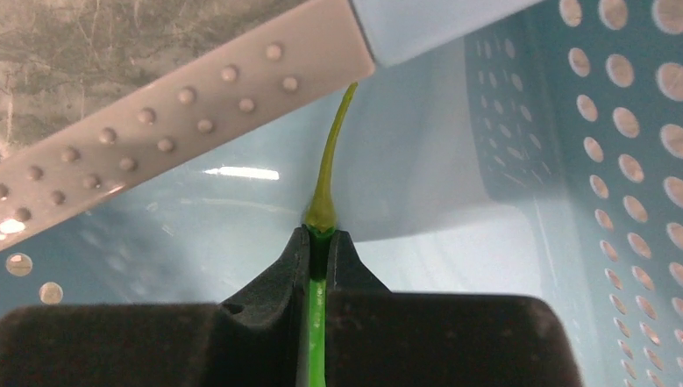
How far from the camera would you say the spot at pixel <510, 119> is (m)? Digits only.
=> 0.138
What is the true 3D distance from the spot at pixel <146, 63> to the spot at pixel <648, 147> (m)? Digits only.
=> 0.150
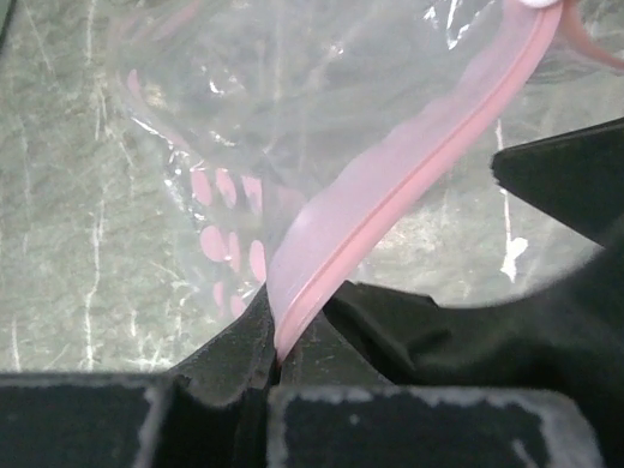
How far from the camera would you say the spot at pixel <183, 19> is (m)? Digits only.
=> 0.351
What is the true 3D distance from the spot at pixel <258, 229> to the spot at pixel <391, 46> (m)? Digits only.
=> 0.161
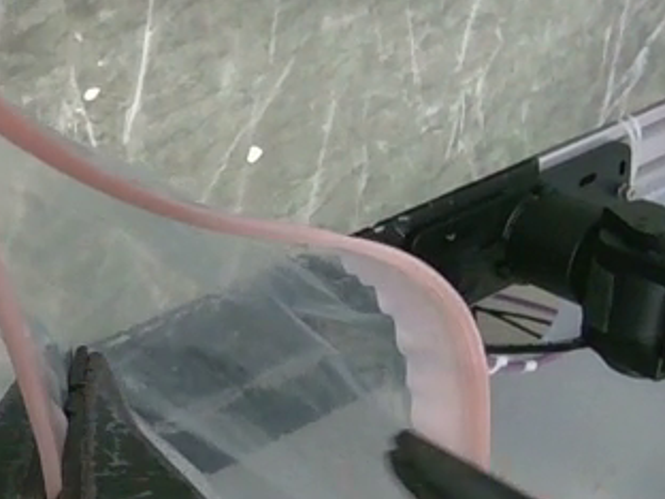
How far from the camera would you say the spot at pixel <60, 389> is (m)? Digits only.
=> 0.117
What is the true 3D distance from the spot at pixel <101, 101> to the spot at pixel <60, 389> (m)? Digits only.
=> 0.352
